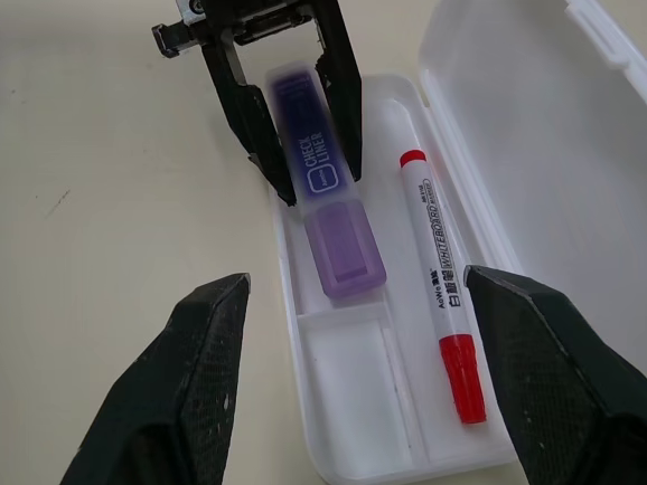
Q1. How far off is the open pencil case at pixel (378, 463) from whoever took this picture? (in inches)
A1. About 6.2 inches.

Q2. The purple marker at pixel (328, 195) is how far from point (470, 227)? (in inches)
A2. About 2.6 inches.

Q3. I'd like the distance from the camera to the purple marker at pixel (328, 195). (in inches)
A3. About 7.3 inches.

